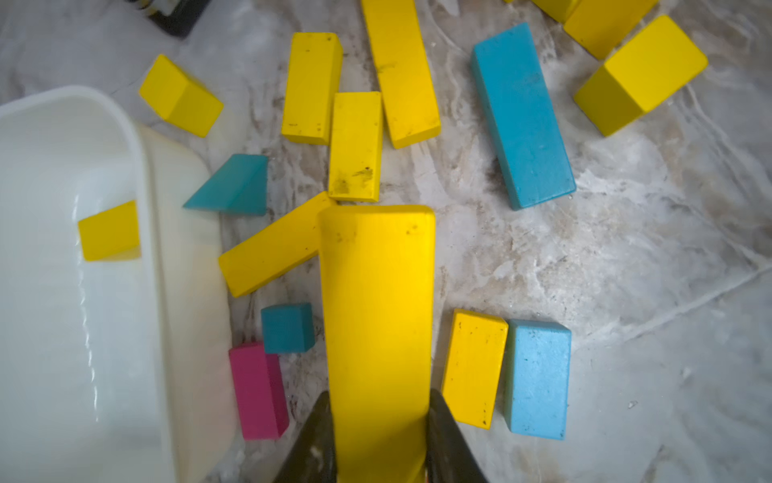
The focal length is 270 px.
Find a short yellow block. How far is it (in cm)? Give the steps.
Location: (173, 91)
Endpoints: (164, 119), (195, 78)
Apparent size = √((195 − 164)² + (119 − 78)²) = 51 px
True size ≈ 3.2 cm
Distance = focal length × true size ÷ apparent size = 270 × 3.2 ÷ 51 = 16.9 cm
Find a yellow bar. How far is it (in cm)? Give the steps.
Location: (358, 113)
Endpoints: (331, 144), (381, 147)
Apparent size = √((381 − 331)² + (147 − 144)²) = 50 px
True size ≈ 3.2 cm
Distance = focal length × true size ÷ apparent size = 270 × 3.2 ÷ 50 = 17.3 cm
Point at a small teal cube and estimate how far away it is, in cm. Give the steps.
Location: (288, 320)
Endpoints: (263, 331), (313, 326)
Apparent size = √((313 − 263)² + (331 − 326)²) = 50 px
True size ≈ 3.2 cm
Distance = focal length × true size ÷ apparent size = 270 × 3.2 ÷ 50 = 17.3 cm
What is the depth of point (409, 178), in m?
0.176
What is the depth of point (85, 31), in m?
0.226
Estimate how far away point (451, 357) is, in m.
0.158
